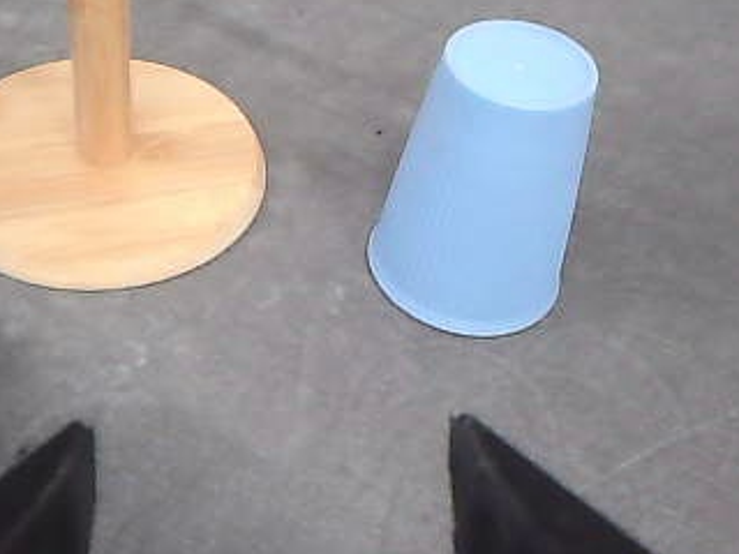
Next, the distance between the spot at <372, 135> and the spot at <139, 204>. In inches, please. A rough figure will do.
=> 5
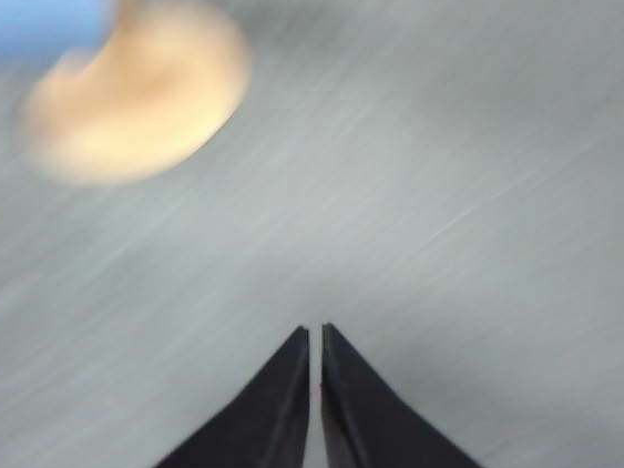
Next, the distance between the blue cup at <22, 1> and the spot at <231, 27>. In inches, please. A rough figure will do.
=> 8
